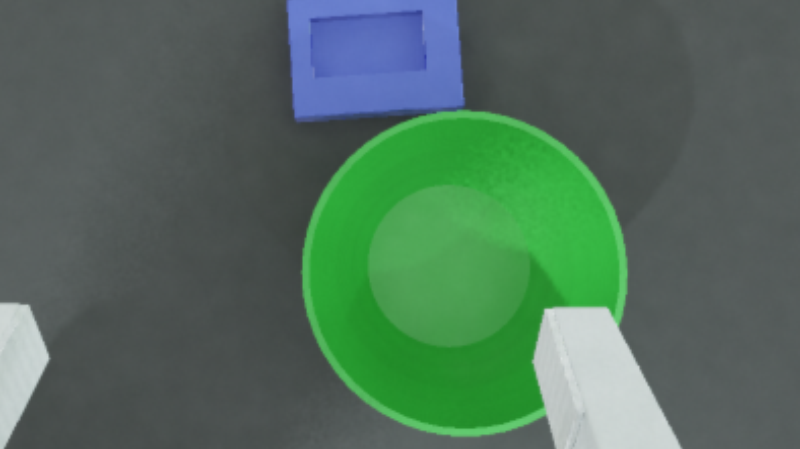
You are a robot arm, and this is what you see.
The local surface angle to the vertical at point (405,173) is 33 deg.
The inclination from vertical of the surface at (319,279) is 16 deg.
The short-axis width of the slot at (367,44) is 22 mm.
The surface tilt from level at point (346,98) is 0 deg.
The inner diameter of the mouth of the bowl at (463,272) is 94 mm.
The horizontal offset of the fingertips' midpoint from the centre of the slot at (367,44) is 82 mm.
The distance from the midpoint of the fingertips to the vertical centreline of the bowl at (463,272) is 39 mm.
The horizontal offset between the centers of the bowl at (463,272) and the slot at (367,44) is 85 mm.
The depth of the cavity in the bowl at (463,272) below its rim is 39 mm.
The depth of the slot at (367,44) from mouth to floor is 5 mm.
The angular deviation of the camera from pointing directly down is 3 deg.
